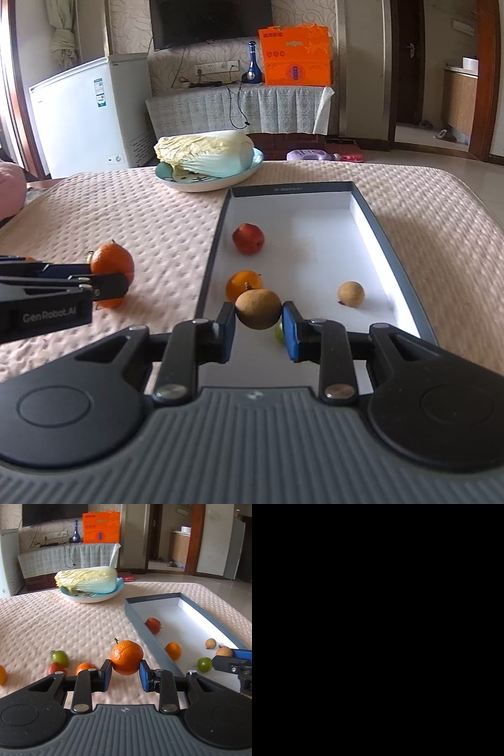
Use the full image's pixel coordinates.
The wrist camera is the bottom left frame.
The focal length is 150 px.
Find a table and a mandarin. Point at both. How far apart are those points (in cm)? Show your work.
Table: at (45, 622), depth ≈ 33.1 cm
Mandarin: at (126, 660), depth ≈ 14.5 cm
Offset in the image plane ≈ 20.2 cm
Depth offset = 33.1 - 14.5 = 18.6 cm
Straight-line distance = sqrt(offset in the image plane^2 + depth offset^2) = sqrt(20.2^2 + 18.6^2) = 27.5 cm
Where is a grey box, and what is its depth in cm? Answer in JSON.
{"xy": [146, 634], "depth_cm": 27.2}
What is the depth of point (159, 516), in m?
2.608
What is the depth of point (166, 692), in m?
0.074
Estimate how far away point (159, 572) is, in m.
2.399
